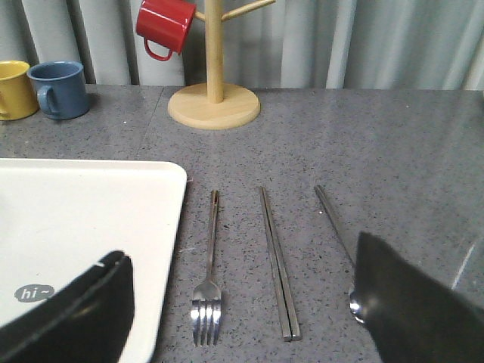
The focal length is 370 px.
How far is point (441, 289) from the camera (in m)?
0.09
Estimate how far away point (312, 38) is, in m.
0.64
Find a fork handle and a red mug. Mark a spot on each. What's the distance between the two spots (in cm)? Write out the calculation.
Fork handle: at (214, 196), depth ≈ 42.5 cm
Red mug: at (163, 23), depth ≈ 51.3 cm
Offset in the image plane ≈ 24.3 cm
Depth offset = 51.3 - 42.5 = 8.8 cm
Distance = √(offset in the image plane² + depth offset²) = √(24.3² + 8.8²) = 25.8 cm
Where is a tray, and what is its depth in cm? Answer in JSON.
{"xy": [69, 212], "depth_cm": 39.9}
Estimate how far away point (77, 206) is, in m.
0.41
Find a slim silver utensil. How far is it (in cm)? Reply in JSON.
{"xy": [288, 318], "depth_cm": 30.5}
